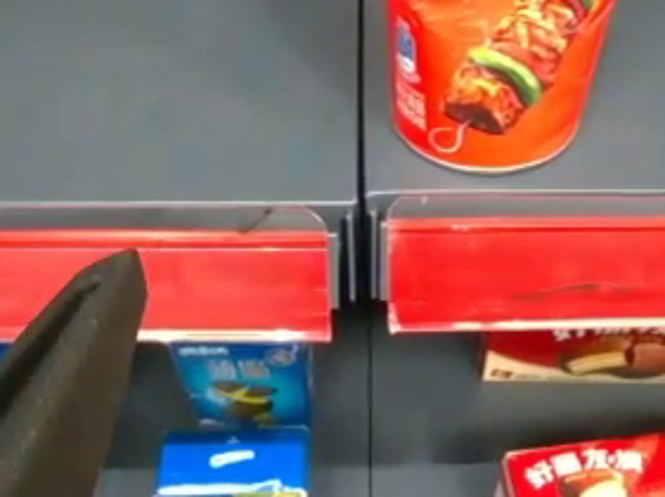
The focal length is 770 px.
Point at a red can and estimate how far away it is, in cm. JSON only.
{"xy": [502, 8], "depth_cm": 21.3}
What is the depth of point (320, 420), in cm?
62.8
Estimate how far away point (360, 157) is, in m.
0.275
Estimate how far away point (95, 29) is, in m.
0.327
